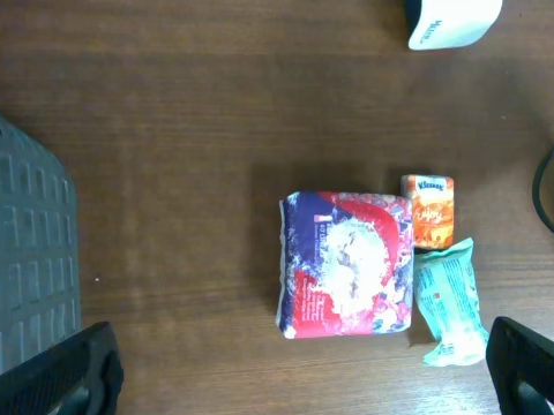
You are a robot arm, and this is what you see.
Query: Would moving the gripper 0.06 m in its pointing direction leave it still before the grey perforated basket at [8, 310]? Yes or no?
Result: Yes
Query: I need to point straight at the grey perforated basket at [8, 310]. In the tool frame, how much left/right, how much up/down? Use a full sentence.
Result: It's 0.187 m to the left and 0.088 m down in the gripper's frame.
